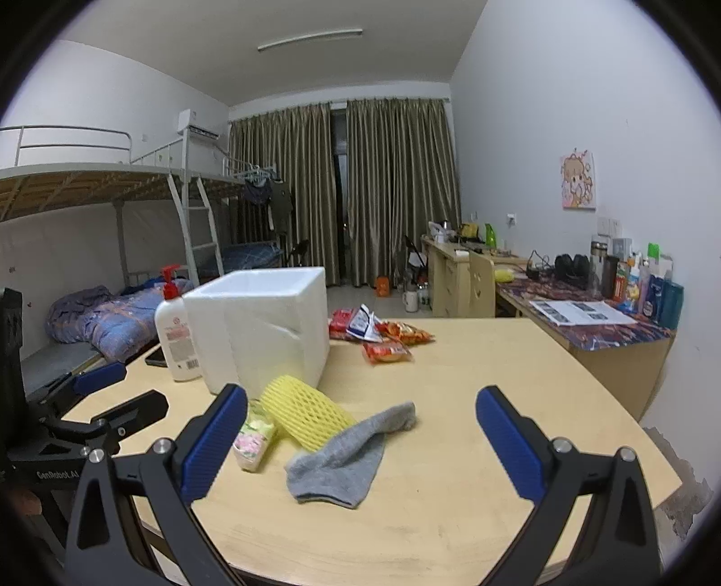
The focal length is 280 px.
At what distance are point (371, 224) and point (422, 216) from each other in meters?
0.708

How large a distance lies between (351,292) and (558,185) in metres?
2.858

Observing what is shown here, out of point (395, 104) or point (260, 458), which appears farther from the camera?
point (395, 104)

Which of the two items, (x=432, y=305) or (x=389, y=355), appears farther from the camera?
(x=432, y=305)

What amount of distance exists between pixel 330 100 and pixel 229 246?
2641 millimetres

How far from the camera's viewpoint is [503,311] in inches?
37.84

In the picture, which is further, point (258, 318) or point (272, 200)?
point (272, 200)

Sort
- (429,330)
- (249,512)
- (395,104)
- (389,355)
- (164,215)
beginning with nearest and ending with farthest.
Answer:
(249,512), (389,355), (429,330), (164,215), (395,104)

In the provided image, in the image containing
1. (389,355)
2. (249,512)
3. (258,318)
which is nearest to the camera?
(249,512)

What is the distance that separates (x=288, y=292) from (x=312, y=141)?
3.858 metres

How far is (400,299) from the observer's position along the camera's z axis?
3299 millimetres

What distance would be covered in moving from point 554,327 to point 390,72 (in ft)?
12.857

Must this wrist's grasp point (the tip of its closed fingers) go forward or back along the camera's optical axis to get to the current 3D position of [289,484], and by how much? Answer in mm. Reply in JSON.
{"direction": "forward", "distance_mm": 91}

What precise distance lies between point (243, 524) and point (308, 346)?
237 mm

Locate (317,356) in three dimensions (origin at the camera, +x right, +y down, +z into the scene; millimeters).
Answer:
(-65, 74, 410)

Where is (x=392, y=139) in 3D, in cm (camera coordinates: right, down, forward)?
(42.7, -228.9, 325.2)

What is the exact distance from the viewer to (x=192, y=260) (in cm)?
163.3

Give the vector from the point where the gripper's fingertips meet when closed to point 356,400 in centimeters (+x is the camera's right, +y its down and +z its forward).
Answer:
(-0.8, 9.5, 24.5)

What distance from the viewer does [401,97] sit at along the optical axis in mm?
3052

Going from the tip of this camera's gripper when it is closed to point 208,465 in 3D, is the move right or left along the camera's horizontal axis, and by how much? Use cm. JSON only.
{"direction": "left", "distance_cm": 5.0}

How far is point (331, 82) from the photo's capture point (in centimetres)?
299.6

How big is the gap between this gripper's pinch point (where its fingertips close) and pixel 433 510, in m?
0.178

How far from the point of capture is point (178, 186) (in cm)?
169.2

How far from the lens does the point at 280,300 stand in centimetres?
31.5

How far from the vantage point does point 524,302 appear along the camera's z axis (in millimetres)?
755

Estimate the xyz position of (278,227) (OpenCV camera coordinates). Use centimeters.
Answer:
(-109.7, -105.8, 345.5)

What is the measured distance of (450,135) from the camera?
316.8 cm
